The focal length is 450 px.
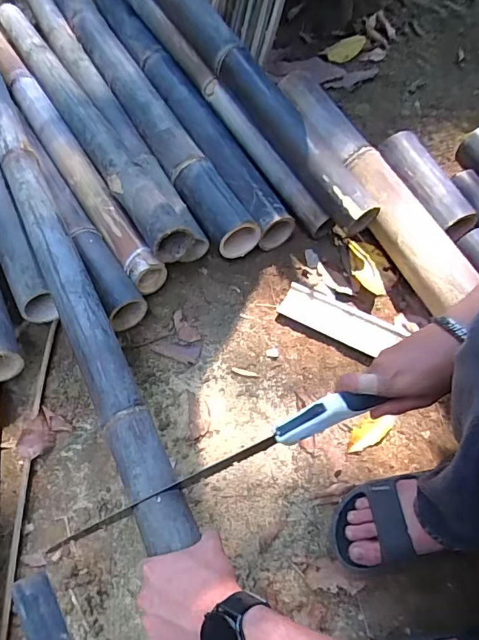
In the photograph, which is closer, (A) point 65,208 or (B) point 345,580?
(B) point 345,580

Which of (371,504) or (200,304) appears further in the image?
(200,304)

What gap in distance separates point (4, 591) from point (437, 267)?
75.9 centimetres

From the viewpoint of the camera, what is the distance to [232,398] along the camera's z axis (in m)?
0.684

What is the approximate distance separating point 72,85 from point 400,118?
68.0 cm

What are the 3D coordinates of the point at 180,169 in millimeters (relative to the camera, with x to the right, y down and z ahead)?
(-108, -264, 835)

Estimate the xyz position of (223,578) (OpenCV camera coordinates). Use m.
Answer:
(-0.014, 0.231, 0.382)

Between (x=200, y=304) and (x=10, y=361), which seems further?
(x=200, y=304)

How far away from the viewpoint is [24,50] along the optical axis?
1.016 meters

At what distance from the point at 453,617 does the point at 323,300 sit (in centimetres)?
48.2

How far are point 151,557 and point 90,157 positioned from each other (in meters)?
0.682

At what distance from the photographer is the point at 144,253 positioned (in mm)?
714

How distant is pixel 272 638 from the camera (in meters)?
0.321

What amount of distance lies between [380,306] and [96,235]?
0.483 metres

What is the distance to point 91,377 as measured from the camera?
53.1cm

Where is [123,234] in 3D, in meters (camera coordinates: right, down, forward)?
(-0.190, -0.136, 0.747)

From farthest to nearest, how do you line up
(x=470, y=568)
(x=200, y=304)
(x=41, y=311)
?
1. (x=200, y=304)
2. (x=41, y=311)
3. (x=470, y=568)

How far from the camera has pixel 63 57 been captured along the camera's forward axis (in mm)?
999

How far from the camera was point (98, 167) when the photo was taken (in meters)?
0.810

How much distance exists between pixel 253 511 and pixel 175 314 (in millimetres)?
329

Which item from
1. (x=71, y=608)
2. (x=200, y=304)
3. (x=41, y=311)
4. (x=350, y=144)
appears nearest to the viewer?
(x=71, y=608)

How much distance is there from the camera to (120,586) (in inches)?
21.06

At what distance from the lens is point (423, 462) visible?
64.3 cm
